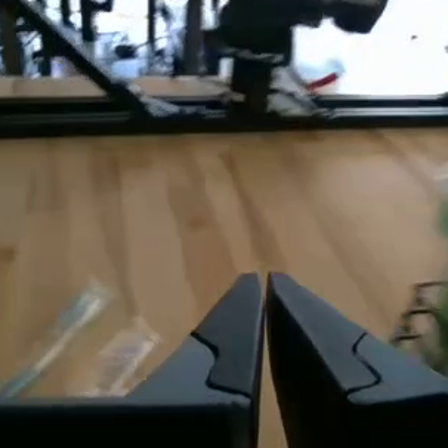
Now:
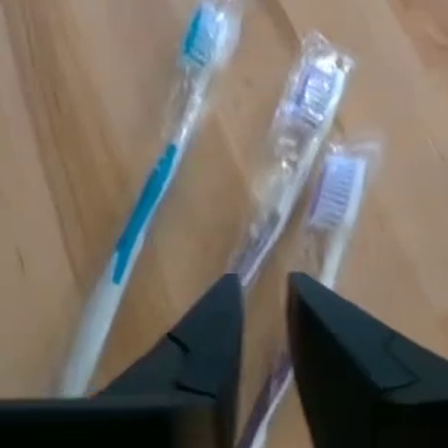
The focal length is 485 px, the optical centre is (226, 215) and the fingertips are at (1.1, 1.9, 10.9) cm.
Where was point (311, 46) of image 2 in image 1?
[136, 325]
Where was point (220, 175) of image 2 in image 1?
[53, 389]
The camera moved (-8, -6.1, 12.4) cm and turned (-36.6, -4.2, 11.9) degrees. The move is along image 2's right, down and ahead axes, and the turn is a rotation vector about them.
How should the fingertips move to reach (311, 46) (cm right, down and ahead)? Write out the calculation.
In image 1: (136, 325)
Lens distortion: small
With the camera's turn undone = (136, 325) rotated by (36.6, 4.2, -11.9) degrees = (161, 18)
Disparity in x = 161 − 311 = -150 px
Pixels from centre = 161 − 226 = -65 px
Depth = (focal length × move right − pixels from centre × move ahead) / disparity = (485 × (-8) − (-65) × 12.4) / (-150) = (-3880 − (-806)) / (-150) = -3074 / (-150) = 20.5 cm
Right of the camera = (x − centre x) × depth / focal length = (311 − 226) × 20.5 / 485 = 3.6 cm
Down from the camera = (y − centre y) × depth / focal length = (46 − 215) × 20.5 / 485 = -7.1 cm
From the fingertips = (right, down, depth) − fingertips = (3.6, -7.1, 20.5) − (1.1, 1.9, 10.9) = (2.5, -9.0, 9.6) cm
Between the fingers? no
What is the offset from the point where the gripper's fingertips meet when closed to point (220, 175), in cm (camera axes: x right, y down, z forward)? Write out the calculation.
In image 1: (53, 389)
Lens distortion: small
With the camera's turn undone = (53, 389) rotated by (36.6, 4.2, -11.9) degrees = (103, 97)
Disparity in x = 103 − 220 = -117 px
Pixels from centre = 103 − 226 = -123 px
Depth = (focal length × move right − pixels from centre × move ahead) / disparity = (485 × (-8) − (-123) × 12.4) / (-117) = (-3880 − (-1525.2)) / (-117) = -2354.8 / (-117) = 20.1 cm
Right of the camera = (x − centre x) × depth / focal length = (220 − 226) × 20.1 / 485 = -0.2 cm
Down from the camera = (y − centre y) × depth / focal length = (175 − 215) × 20.1 / 485 = -1.7 cm
From the fingertips = (right, down, depth) − fingertips = (-0.2, -1.7, 20.1) − (1.1, 1.9, 10.9) = (-1.3, -3.6, 9.2) cm
Between the fingers? no
